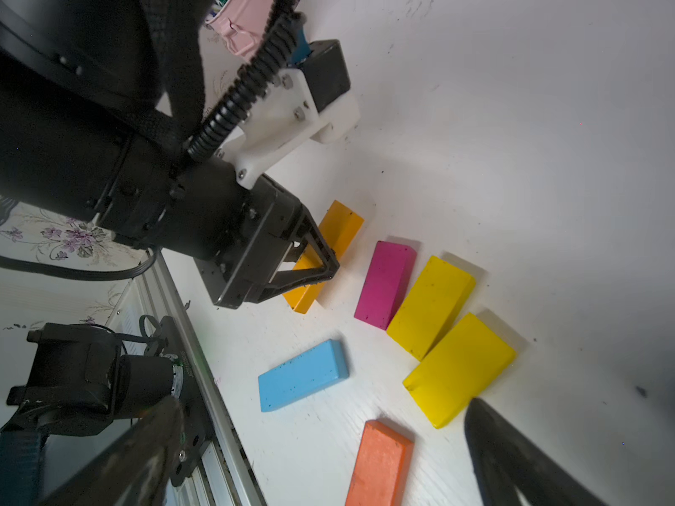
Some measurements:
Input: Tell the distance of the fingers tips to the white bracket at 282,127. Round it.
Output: approximately 14 centimeters
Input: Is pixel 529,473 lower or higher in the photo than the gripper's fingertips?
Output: lower
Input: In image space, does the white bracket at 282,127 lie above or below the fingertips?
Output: above
